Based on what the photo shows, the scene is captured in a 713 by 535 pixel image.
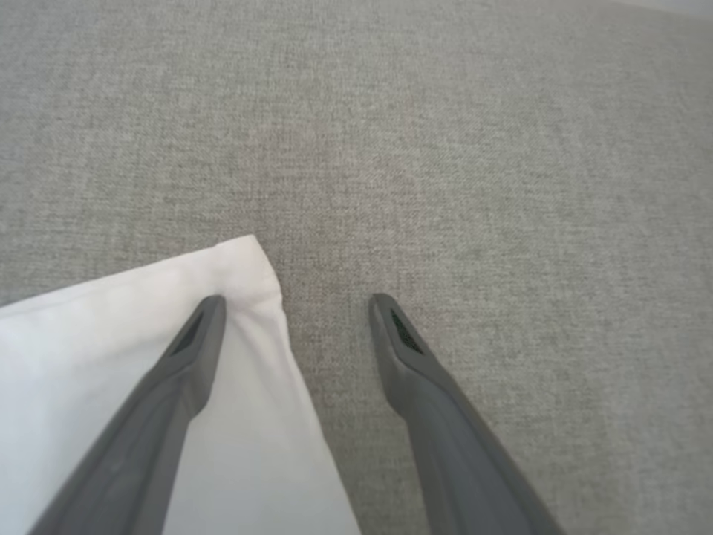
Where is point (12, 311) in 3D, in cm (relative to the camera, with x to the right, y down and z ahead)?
(-9.1, 1.1, 8.3)

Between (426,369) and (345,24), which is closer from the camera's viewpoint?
(426,369)

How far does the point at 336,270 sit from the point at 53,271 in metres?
0.08

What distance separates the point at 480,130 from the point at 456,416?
0.10 meters

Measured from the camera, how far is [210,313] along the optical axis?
89 mm

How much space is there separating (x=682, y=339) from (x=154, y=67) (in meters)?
0.19

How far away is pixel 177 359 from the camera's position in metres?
0.08

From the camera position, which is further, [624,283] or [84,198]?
[624,283]

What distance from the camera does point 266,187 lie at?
4.16 inches

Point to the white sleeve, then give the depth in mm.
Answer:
(56, 372), 81 mm

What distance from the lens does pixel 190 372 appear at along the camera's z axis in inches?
2.96

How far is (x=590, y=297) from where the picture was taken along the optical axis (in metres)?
0.12

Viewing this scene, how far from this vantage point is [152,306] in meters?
0.09

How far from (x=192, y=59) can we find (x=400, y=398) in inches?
4.85

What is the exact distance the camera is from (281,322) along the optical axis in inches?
3.69

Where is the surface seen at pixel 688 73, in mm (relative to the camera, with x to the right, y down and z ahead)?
(137, -80, 165)

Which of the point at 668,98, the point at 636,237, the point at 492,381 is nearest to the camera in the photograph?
the point at 492,381

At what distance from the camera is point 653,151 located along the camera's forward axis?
0.14 metres
